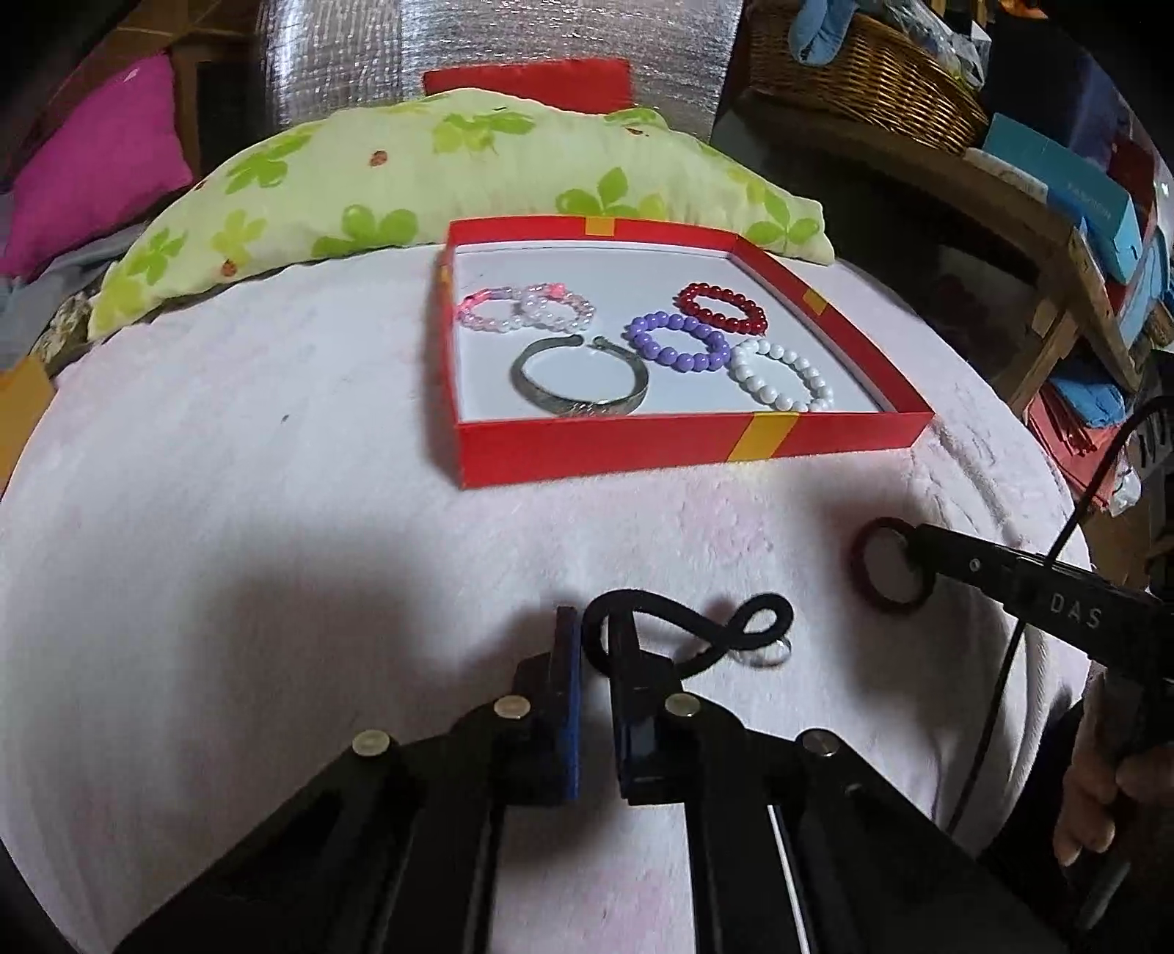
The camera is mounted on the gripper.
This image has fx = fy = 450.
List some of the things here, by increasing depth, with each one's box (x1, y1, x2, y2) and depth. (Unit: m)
silver ring: [731, 636, 792, 669], 0.139 m
silver bangle: [510, 334, 649, 417], 0.189 m
white bead bracelet: [729, 339, 834, 412], 0.221 m
purple bead bracelet: [625, 311, 731, 372], 0.229 m
red bead bracelet: [674, 283, 768, 335], 0.267 m
green floral pillow: [89, 90, 834, 339], 0.282 m

